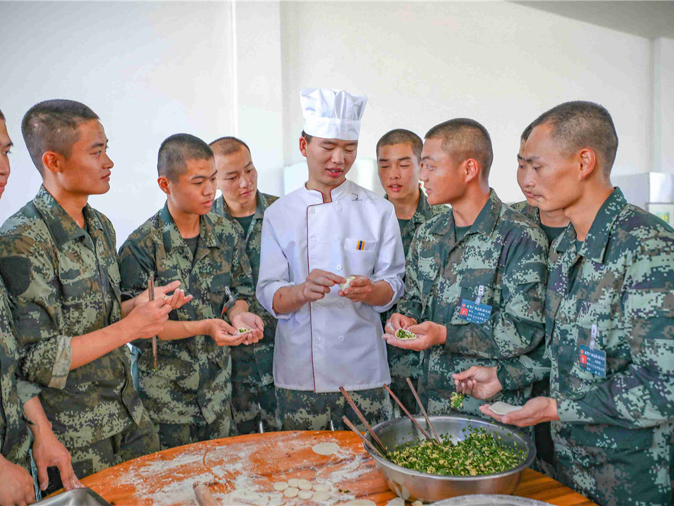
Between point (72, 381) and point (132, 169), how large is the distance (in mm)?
2691

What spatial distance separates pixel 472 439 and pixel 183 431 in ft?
4.29

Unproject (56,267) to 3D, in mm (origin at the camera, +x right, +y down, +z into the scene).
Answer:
(-863, 44, 1713)

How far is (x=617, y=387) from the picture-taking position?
1.39 m

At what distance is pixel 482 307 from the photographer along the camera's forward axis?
2.00 meters

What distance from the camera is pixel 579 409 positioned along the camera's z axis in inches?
56.2

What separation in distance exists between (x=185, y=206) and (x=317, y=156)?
2.00ft

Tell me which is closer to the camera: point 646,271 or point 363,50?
point 646,271

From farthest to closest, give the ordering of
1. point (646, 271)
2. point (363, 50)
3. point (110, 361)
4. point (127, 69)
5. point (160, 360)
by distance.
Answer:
point (363, 50) → point (127, 69) → point (160, 360) → point (110, 361) → point (646, 271)

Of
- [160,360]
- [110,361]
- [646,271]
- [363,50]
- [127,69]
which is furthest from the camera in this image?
[363,50]

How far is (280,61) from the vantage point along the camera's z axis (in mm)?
4498

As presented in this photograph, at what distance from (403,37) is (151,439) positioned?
437 centimetres

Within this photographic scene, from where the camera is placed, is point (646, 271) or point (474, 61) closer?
point (646, 271)

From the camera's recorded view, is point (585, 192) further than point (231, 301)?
No

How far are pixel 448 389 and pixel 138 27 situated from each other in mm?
3497

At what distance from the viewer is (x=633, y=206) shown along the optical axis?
1.56 meters

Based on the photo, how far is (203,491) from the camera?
4.46 feet

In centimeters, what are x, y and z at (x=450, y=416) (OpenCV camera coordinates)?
(32, 47, 163)

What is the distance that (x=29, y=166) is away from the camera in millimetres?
3697

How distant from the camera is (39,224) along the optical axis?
5.64ft

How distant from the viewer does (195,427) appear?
2.37 m

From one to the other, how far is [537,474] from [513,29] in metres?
5.43

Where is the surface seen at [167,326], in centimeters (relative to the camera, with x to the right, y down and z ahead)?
(-65, 28, 215)
